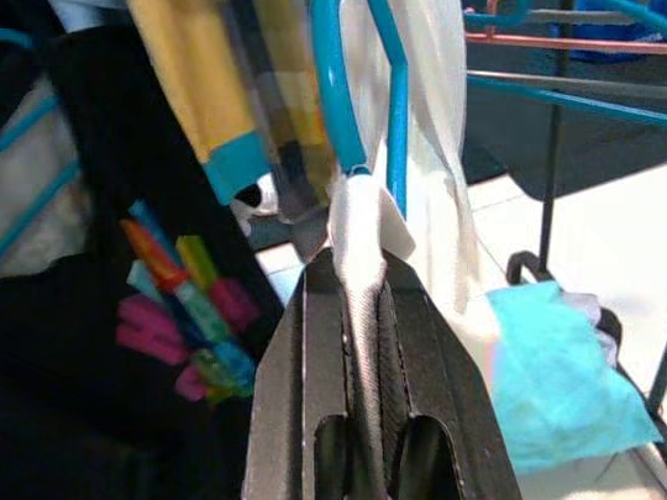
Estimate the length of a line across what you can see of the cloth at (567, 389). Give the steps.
Actual span ≈ 30.9 cm
Edges: (536, 284), (587, 455)
Span in pixels = √((587 - 536)² + (455 - 284)²) = 178 px
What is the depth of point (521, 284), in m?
1.058
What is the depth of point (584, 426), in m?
0.719
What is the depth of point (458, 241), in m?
0.154
